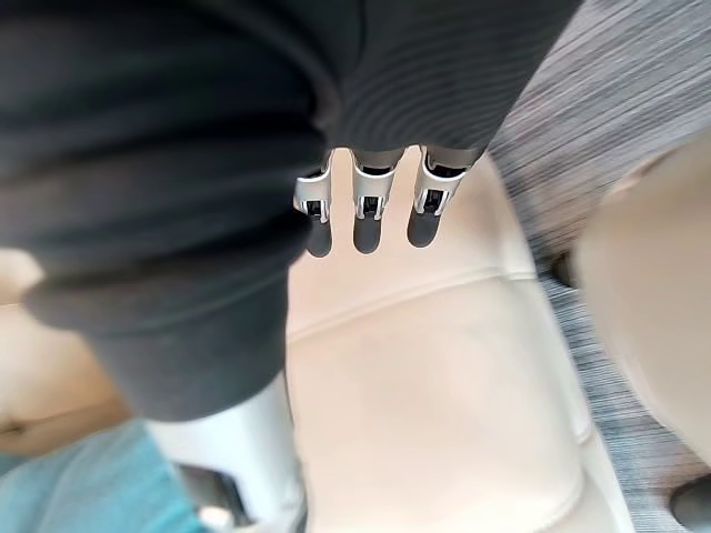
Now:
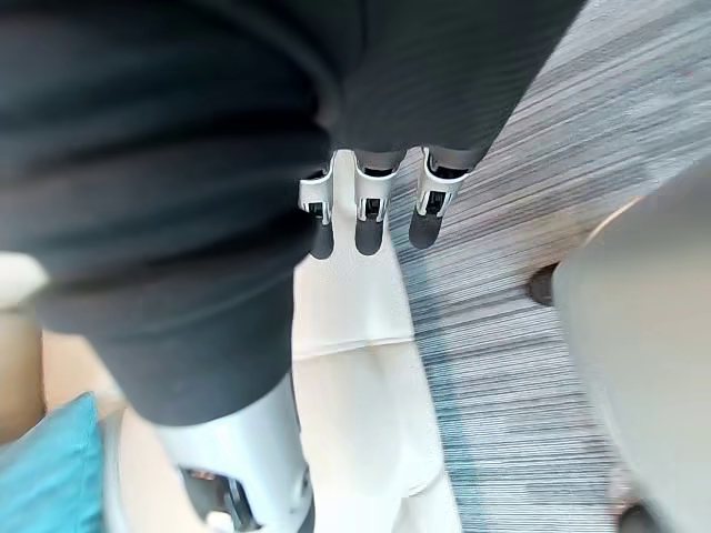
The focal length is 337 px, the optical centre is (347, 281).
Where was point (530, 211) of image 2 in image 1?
[625, 136]
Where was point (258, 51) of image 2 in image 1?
on the gripper
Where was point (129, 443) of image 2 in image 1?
hidden
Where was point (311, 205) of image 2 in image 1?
on the gripper
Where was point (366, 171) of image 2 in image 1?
on the gripper
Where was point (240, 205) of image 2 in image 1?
on the gripper
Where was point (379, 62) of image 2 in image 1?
on the gripper
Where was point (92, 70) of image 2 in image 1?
on the gripper
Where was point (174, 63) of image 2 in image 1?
on the gripper
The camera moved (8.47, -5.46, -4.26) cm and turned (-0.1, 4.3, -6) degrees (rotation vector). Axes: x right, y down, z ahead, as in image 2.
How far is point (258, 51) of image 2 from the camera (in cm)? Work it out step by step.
In image 1: it moves with the camera, so can't triangulate
Depth by eye ~ 4.6 cm
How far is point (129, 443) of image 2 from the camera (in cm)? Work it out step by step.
In image 1: hidden, so can't triangulate
Depth by eye ~ 42.4 cm
